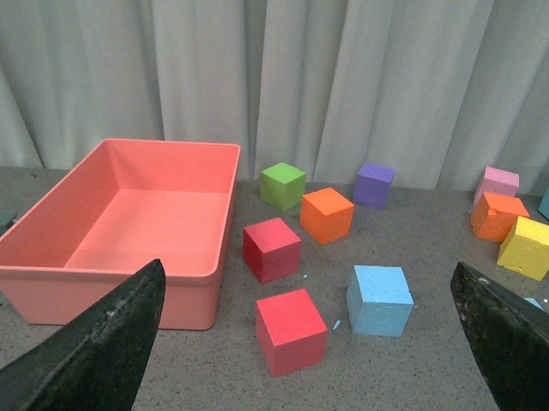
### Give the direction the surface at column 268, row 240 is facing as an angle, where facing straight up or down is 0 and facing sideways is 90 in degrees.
1

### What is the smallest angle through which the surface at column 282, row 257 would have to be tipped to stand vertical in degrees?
1

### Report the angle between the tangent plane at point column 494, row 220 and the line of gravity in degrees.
2

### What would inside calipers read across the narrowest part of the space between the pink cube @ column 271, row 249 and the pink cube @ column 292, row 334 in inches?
3

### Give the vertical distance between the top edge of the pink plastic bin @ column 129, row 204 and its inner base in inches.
4

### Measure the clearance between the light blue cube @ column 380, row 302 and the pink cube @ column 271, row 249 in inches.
3

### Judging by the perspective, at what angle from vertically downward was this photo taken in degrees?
57

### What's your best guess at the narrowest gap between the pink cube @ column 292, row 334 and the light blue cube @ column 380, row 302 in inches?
2

